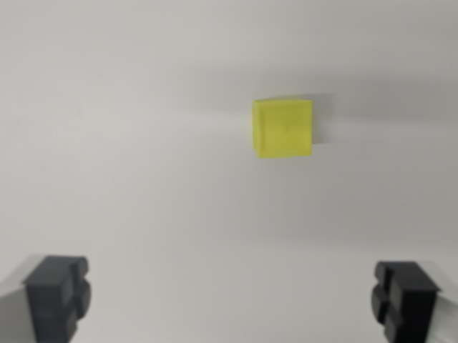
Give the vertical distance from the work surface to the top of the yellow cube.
5.4 centimetres
